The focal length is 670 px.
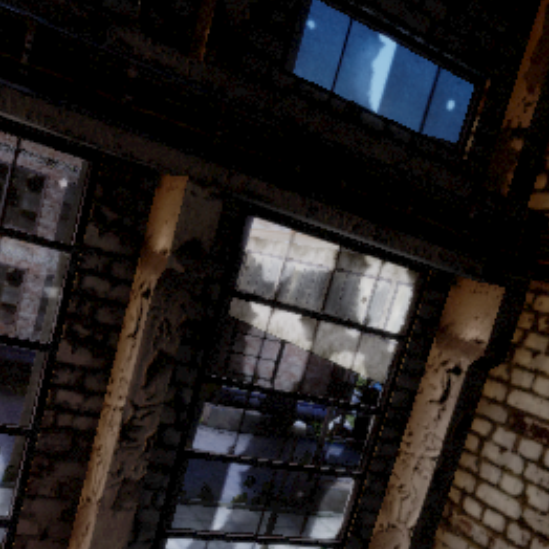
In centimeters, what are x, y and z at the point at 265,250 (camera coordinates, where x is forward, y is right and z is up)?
(2417, -30, 67)

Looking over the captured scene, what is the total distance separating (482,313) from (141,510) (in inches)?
196

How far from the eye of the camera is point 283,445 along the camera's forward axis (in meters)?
26.2

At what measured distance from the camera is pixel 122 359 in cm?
719

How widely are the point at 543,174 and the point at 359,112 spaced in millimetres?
2640

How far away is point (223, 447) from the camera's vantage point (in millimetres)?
23445

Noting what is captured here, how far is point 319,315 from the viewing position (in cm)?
857

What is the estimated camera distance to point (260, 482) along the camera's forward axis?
2021 cm

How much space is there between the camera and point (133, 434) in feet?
22.4

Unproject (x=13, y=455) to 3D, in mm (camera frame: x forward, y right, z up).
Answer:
(15512, -6158, -4347)

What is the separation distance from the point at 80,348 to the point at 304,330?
43.7ft

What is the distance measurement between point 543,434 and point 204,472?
13955mm

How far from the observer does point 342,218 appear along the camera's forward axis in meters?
7.39

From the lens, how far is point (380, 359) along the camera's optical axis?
16.6 m

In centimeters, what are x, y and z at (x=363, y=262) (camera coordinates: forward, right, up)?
(1845, 244, 18)

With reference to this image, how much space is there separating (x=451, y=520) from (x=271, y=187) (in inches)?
200

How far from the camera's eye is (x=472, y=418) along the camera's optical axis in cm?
879
